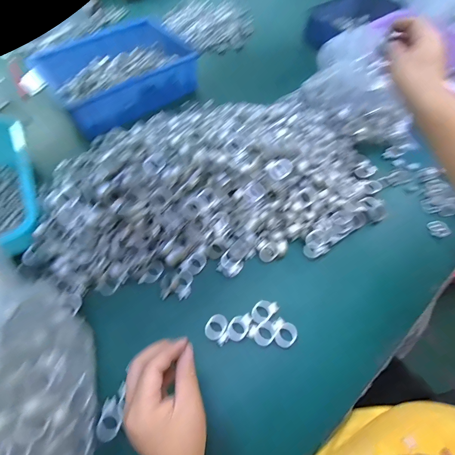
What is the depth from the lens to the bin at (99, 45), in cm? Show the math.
Edge pixels: (66, 109), (197, 53)
Actual size across the line of sight ≈ 30.7 cm
Apparent size = √((197 - 66)² + (109 - 53)²) = 142 px
Focal length ≈ 270 px
Distance = focal length · actual size / apparent size = 270 · 30.7 / 142 = 58.4 cm
